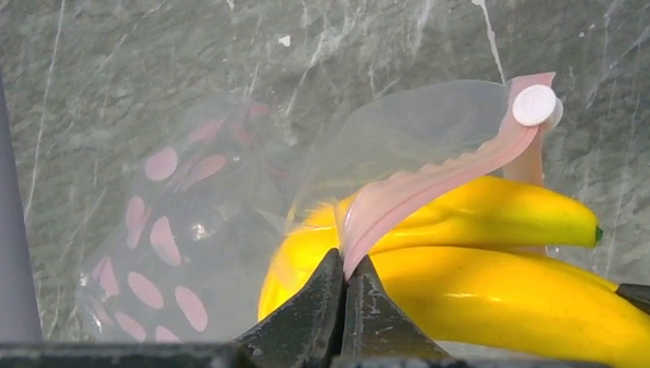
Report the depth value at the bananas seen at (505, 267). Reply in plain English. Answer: Seen from the camera, the bananas seen at (505, 267) lies at a depth of 153mm.
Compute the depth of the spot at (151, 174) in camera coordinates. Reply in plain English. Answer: The distance from the camera to the spot at (151, 174) is 500mm.
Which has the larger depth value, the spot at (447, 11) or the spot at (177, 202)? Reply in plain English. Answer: Between the spot at (447, 11) and the spot at (177, 202), the object deeper in the scene is the spot at (177, 202).
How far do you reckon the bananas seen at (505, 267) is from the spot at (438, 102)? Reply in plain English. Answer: The bananas seen at (505, 267) and the spot at (438, 102) are 282mm apart.
